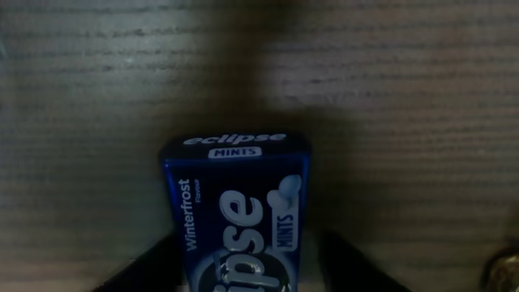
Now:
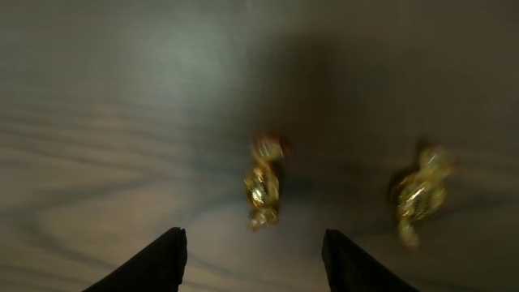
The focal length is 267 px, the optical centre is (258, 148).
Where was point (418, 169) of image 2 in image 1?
out of view
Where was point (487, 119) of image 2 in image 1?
out of view
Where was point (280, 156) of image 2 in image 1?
moved
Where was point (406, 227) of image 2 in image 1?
out of view
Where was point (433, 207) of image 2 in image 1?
out of view
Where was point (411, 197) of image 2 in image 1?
out of view
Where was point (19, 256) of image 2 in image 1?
out of view
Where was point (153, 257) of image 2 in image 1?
on the gripper
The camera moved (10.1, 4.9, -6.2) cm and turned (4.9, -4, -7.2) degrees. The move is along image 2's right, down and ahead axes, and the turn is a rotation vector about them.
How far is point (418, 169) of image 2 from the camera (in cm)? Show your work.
Same point in image 1: out of view, so can't triangulate
Estimated depth ≈ 14.8 cm
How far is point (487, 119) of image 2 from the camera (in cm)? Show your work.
Same point in image 1: out of view, so can't triangulate
Estimated depth ≈ 14.1 cm
